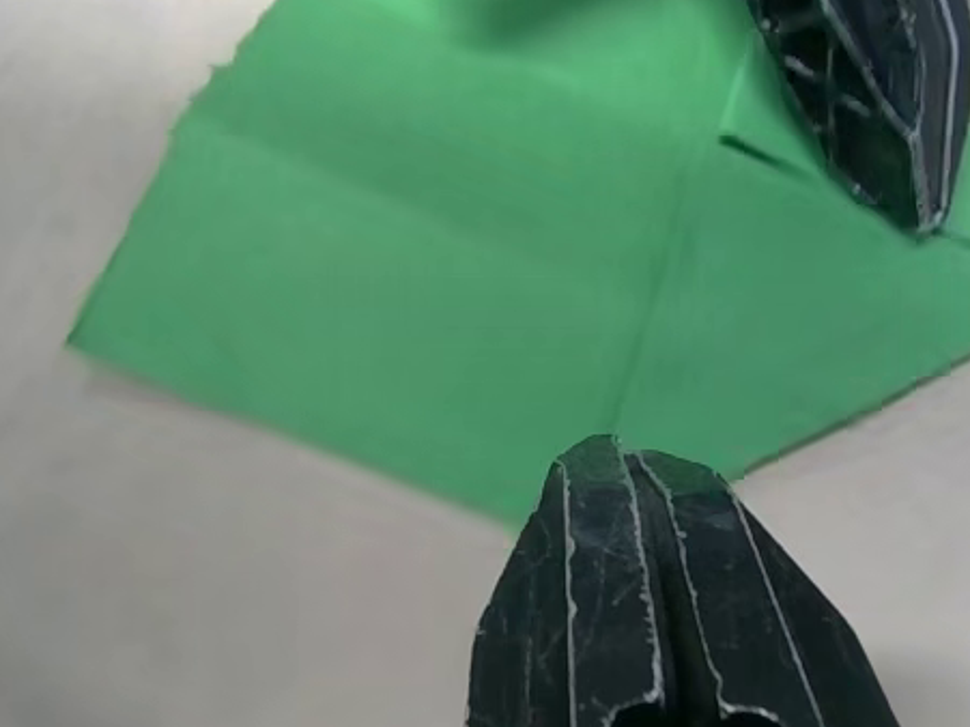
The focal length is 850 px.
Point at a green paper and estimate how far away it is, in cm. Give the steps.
Pixel: (450, 237)
Opposite edges: (244, 44), (910, 385)
Span in the image = sqrt((910 - 244)^2 + (385 - 44)^2) = 748 px
Actual span ≈ 12.7 cm
Depth = focal length * actual span / span in the image = 850 * 12.7 / 748 = 14.4 cm
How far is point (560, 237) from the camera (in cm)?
14.1
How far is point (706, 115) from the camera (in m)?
0.151
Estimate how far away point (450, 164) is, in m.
0.143
